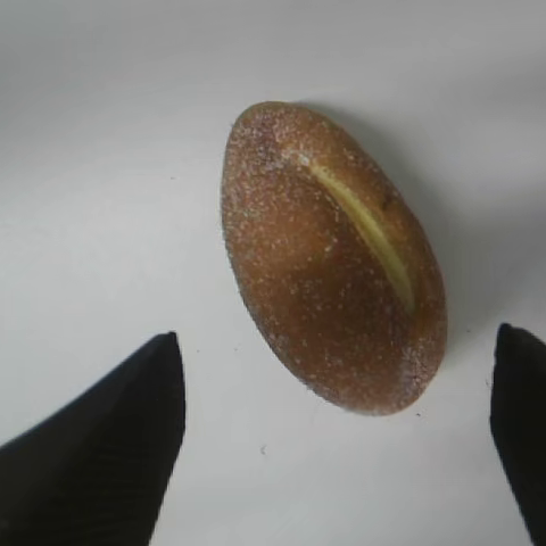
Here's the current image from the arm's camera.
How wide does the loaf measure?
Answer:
5.9 cm
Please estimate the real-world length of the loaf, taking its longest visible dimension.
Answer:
11.3 cm
